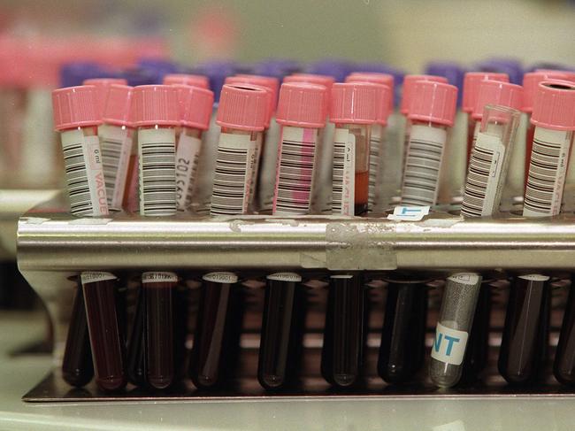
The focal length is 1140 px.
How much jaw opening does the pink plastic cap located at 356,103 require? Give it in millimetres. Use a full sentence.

To grasp the pink plastic cap located at 356,103, the gripper must open about 18 millimetres.

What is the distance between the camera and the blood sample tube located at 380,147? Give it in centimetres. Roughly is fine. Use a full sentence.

Seen from the camera, the blood sample tube located at 380,147 lies at a depth of 42 centimetres.

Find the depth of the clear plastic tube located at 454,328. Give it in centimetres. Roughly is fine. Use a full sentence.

The camera sees the clear plastic tube located at 454,328 at a depth of 38 centimetres.

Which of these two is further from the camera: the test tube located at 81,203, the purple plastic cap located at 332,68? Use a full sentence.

Checking the test tube located at 81,203 against the purple plastic cap located at 332,68, the farther from the camera turns out to be the purple plastic cap.

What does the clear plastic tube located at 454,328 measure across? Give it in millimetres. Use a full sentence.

Measured across, the clear plastic tube located at 454,328 comes to 11 millimetres.

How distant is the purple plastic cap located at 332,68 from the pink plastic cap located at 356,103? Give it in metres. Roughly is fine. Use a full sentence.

The vector from the pink plastic cap located at 356,103 to the purple plastic cap located at 332,68 has a length of 0.10 metres.

